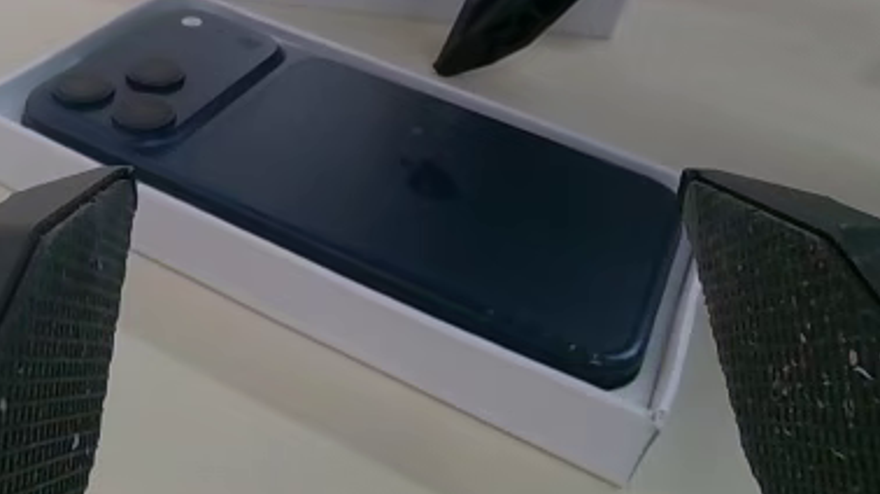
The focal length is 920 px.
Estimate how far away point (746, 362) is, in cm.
8.9
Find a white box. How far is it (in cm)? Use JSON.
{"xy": [601, 429], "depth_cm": 17.8}
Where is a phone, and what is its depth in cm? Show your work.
Position in the image: (431, 178)
Edges: (80, 62), (661, 295)
Apparent size = √((661 − 80)² + (295 − 62)²) = 626 px
True size ≈ 15.7 cm
Depth = focal length × true size / apparent size = 920 × 15.7 / 626 = 23.1 cm
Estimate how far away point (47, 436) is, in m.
0.075
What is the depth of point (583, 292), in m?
0.195
